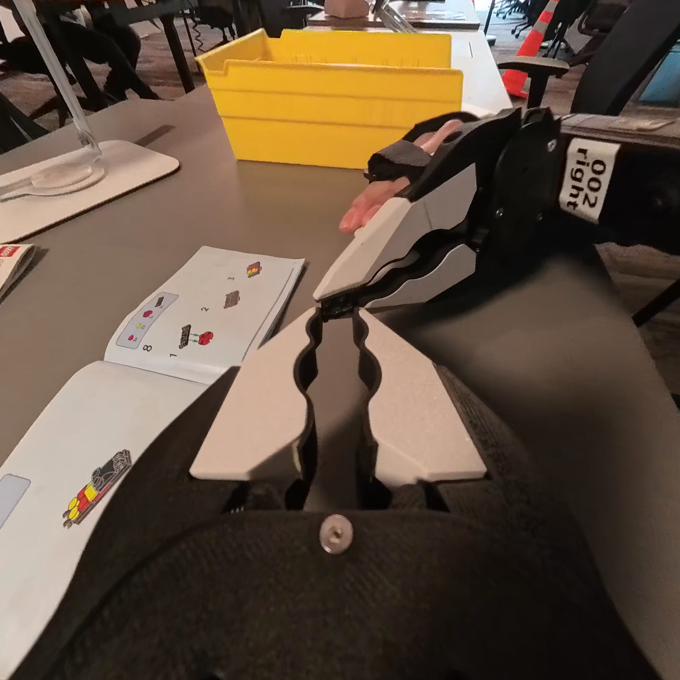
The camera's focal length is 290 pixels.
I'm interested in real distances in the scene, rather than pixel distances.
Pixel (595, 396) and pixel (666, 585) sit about 0.095 m from each other.
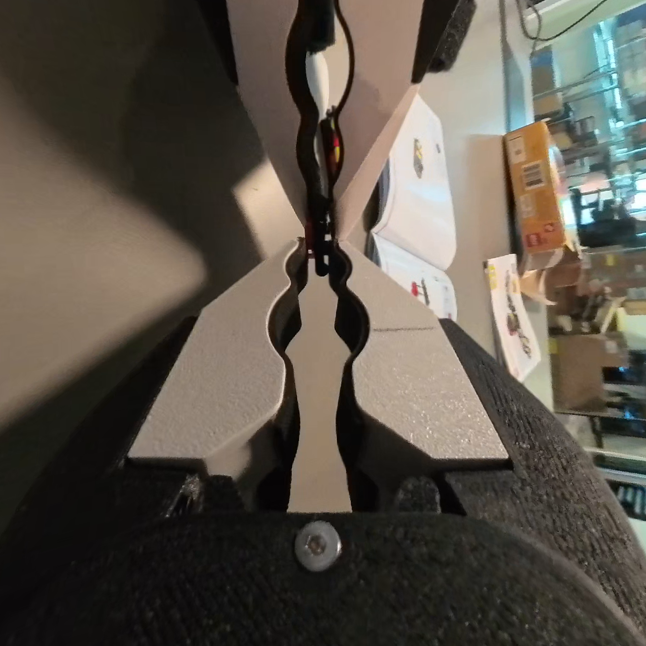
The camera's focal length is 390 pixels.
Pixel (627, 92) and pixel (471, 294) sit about 3.912 m from each other.
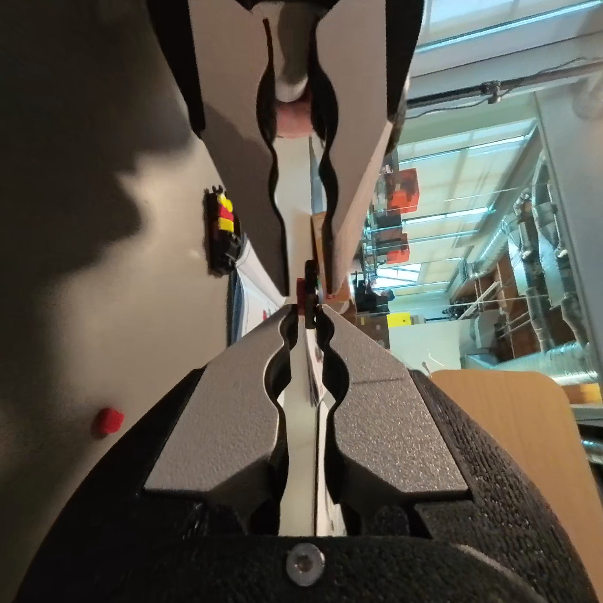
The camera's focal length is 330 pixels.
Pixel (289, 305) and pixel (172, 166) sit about 0.107 m from each other.
